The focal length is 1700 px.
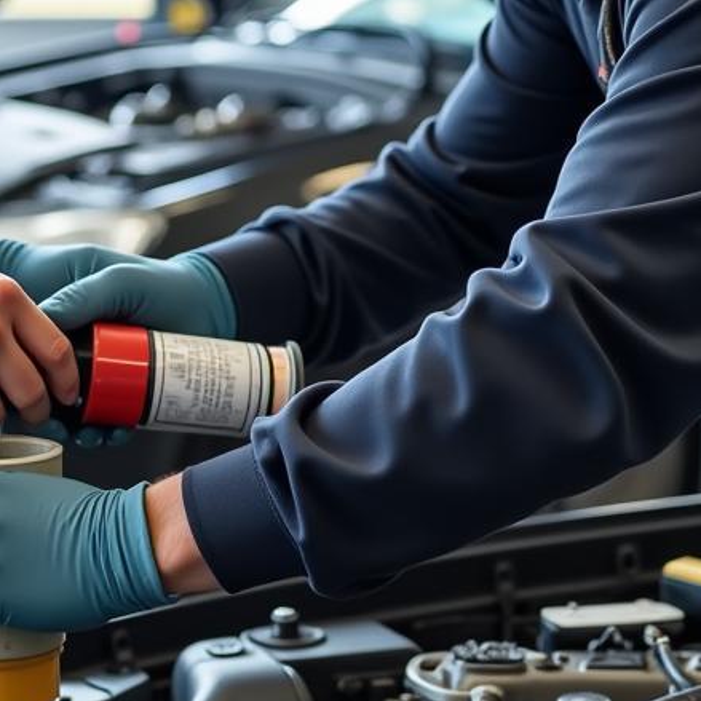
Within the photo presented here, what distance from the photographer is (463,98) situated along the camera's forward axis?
1815mm

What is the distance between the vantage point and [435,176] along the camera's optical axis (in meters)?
1.80

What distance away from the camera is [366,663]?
4.72ft

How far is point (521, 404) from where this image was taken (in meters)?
1.09

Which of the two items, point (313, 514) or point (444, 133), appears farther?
point (444, 133)

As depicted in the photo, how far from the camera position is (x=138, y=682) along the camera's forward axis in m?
1.42

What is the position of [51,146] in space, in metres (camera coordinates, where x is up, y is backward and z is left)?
(0.41, -3.48, 0.60)

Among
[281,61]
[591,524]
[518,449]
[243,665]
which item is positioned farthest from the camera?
[281,61]

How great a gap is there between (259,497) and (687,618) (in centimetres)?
61

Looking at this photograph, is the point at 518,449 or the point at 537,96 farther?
the point at 537,96

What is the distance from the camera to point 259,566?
45.1 inches

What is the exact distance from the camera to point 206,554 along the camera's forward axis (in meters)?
1.15

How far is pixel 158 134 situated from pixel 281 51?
0.65 meters

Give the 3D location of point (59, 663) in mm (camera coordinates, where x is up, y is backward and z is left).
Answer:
(-250, -1345, 232)

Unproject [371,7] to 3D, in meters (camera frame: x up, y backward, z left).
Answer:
(0.84, -4.22, -0.05)

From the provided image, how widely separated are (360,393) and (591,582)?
613mm

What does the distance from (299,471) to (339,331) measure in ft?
2.11

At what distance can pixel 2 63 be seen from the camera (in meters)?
4.50

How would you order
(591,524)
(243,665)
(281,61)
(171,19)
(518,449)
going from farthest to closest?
1. (171,19)
2. (281,61)
3. (591,524)
4. (243,665)
5. (518,449)

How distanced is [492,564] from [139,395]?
46cm

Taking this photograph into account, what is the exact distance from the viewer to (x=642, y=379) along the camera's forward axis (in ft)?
3.69

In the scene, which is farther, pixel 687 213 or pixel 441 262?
pixel 441 262

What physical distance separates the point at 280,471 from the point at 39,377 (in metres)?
0.26
